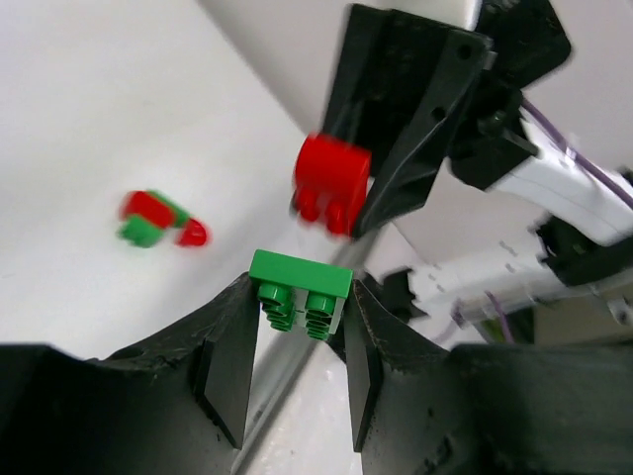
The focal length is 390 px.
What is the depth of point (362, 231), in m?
0.207
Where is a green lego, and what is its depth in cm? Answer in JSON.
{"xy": [304, 292], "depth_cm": 12.4}
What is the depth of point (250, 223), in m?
0.648
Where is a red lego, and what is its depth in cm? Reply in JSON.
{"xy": [332, 167], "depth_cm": 17.7}
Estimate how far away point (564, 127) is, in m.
0.673
